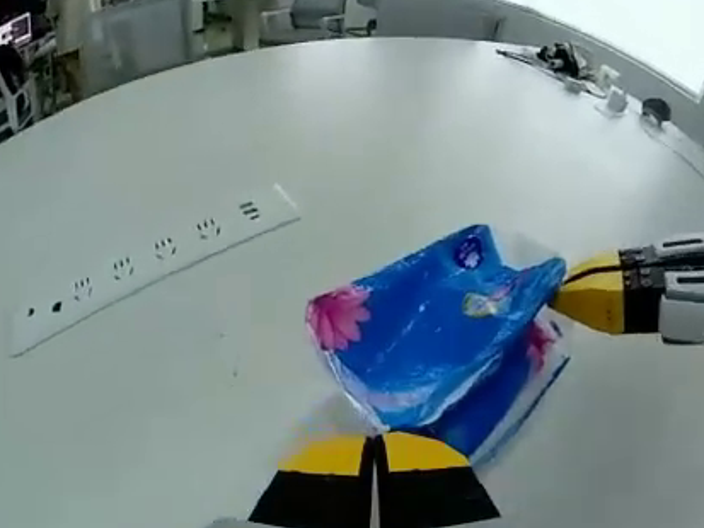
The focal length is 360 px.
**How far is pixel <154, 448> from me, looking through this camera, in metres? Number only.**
0.170

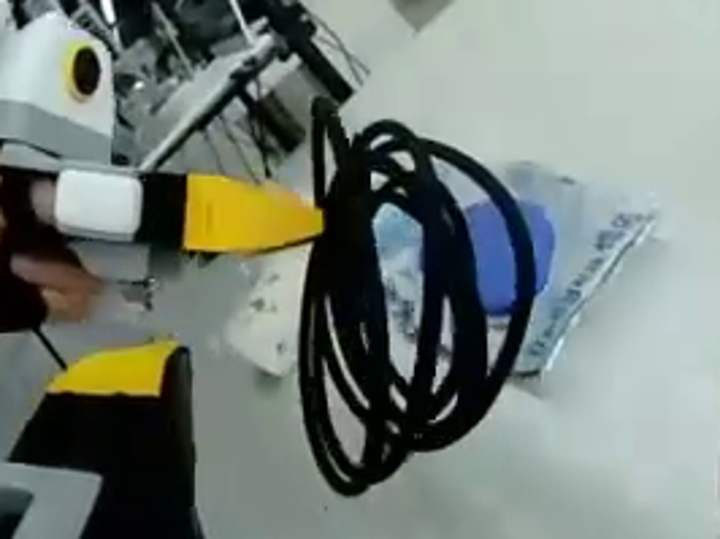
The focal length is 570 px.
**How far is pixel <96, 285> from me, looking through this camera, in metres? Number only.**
0.246

